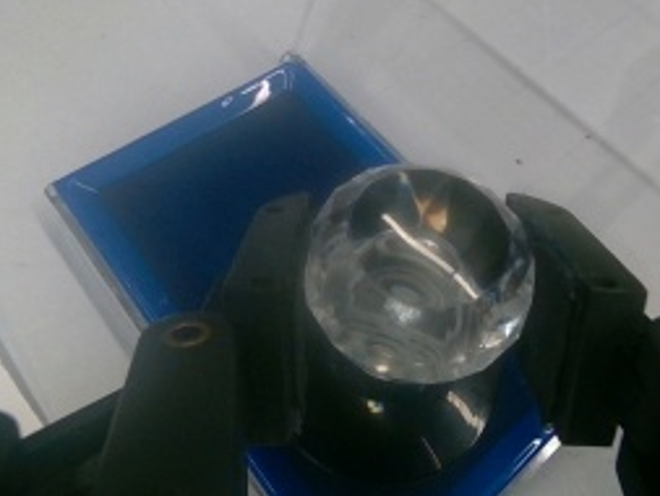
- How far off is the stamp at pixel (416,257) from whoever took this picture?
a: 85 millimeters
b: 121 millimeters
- a
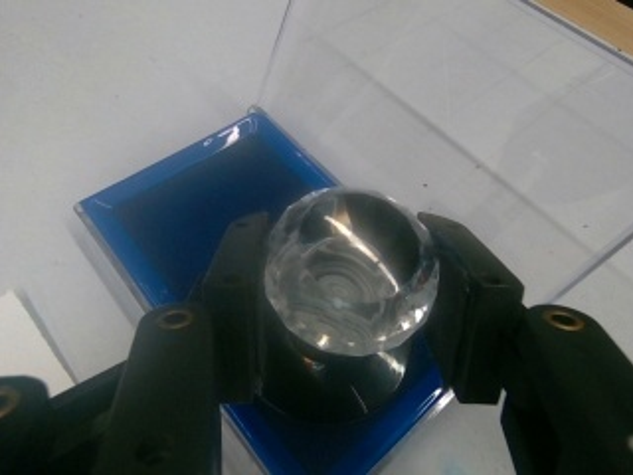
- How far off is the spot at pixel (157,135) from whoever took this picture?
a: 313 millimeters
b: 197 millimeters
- b
